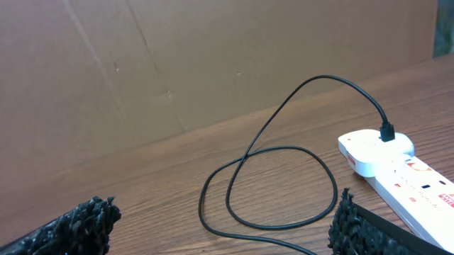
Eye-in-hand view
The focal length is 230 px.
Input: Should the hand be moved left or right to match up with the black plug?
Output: right
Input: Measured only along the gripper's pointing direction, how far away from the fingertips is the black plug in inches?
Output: 6.7 inches
